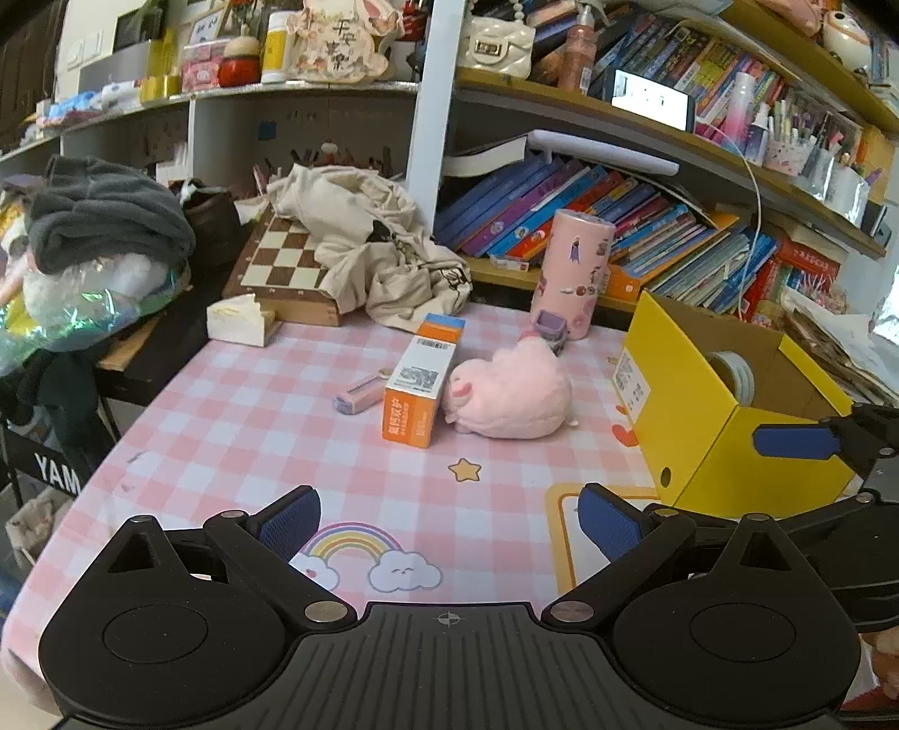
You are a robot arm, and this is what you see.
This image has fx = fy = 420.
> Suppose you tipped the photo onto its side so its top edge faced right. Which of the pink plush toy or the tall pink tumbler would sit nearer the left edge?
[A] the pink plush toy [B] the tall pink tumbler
[A]
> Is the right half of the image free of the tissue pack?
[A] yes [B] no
[A]
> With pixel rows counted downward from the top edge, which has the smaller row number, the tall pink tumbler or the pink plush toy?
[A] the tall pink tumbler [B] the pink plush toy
[A]
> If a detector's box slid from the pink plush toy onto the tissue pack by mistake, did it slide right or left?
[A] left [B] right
[A]
